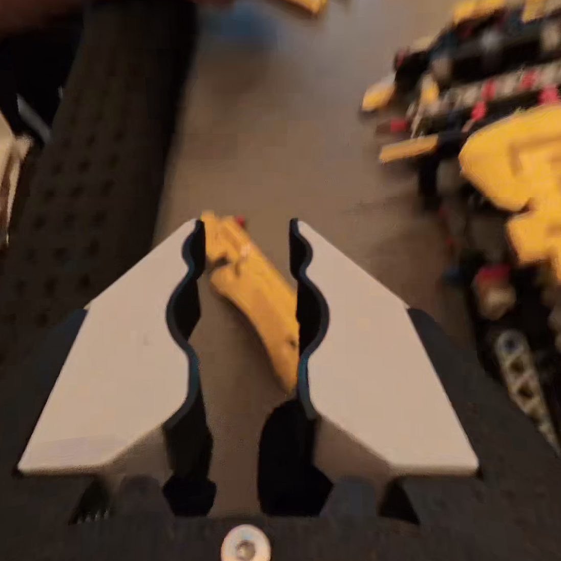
In camera coordinates, the long curved yellow panel at (256, 292) has a depth of 8.1 inches.
The image puts the black perforated strip at (102, 148) at a depth of 10.3 inches.
The spot at (448, 62) has a depth from the camera of 8.2 inches.
The spot at (228, 454) appears at a camera distance of 7.6 inches.
The spot at (298, 3) sits deeper in the scene than the spot at (270, 295), by 3.4 inches.
